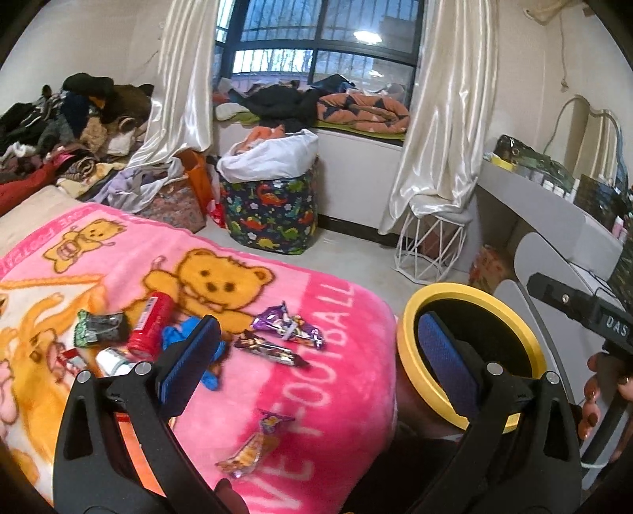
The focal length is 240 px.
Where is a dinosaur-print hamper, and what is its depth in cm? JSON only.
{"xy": [269, 214], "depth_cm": 113.5}
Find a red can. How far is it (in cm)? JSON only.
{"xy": [146, 338], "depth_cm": 19.6}
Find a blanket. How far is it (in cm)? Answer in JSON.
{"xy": [383, 115], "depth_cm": 118.4}
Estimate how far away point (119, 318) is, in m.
0.21
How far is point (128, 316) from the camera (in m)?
0.23
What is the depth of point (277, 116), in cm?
126.8
